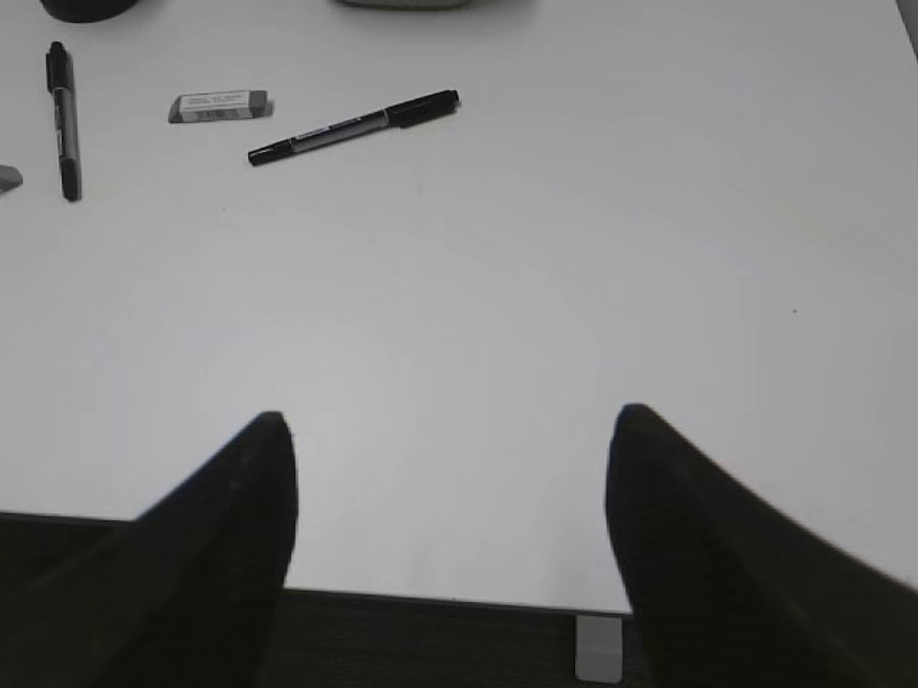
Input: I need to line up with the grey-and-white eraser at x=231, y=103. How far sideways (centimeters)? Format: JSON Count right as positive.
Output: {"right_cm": -13.4}
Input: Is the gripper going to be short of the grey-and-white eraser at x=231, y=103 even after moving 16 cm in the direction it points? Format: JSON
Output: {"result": true}
